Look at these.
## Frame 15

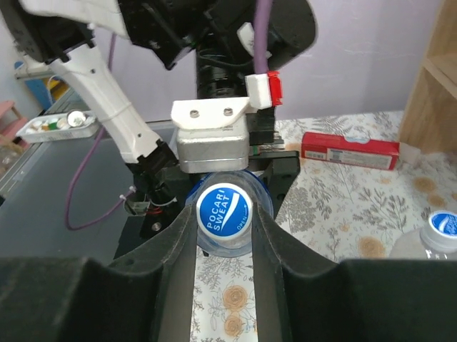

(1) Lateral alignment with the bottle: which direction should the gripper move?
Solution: Right
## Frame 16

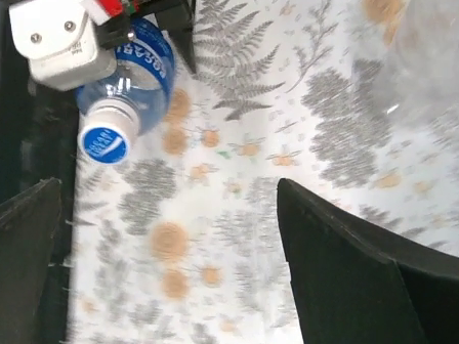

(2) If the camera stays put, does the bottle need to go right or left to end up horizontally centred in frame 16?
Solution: Right
